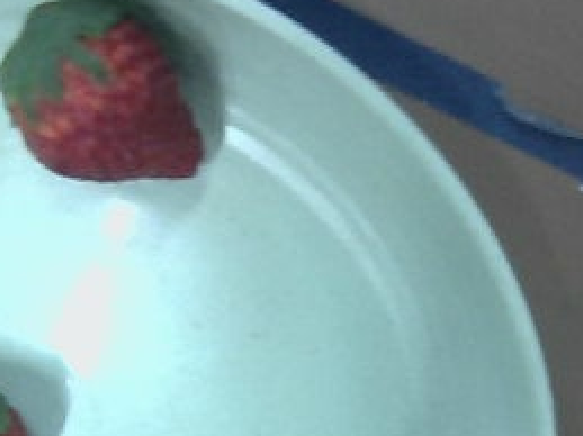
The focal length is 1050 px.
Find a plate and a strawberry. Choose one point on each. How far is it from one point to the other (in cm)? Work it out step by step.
Plate: pixel (262, 356), depth ≈ 22.0 cm
Strawberry: pixel (86, 82), depth ≈ 17.9 cm
Gap in the image plane ≈ 5.3 cm
Depth gap = 22.0 - 17.9 = 4.1 cm
Straight-line distance = √(gap in the image plane² + depth gap²) = √(5.3² + 4.1²) = 6.7 cm
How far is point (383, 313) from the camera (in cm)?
20.9
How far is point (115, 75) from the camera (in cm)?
17.9
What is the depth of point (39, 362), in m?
0.23
